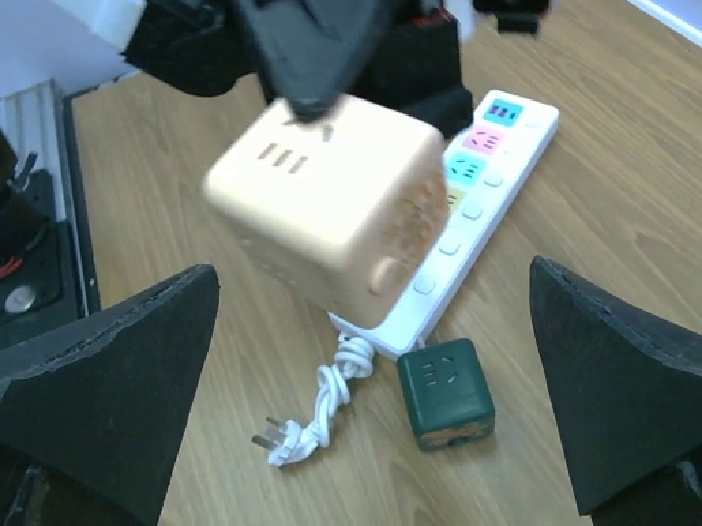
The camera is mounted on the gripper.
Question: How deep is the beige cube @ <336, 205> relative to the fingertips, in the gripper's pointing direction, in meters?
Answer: 0.016m from the fingertips.

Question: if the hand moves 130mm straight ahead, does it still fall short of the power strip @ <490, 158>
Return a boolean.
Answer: true

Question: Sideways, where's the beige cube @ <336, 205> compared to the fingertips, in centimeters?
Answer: 1.0cm to the left, more or less.

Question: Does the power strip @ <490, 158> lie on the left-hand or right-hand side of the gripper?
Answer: Right, that's it.

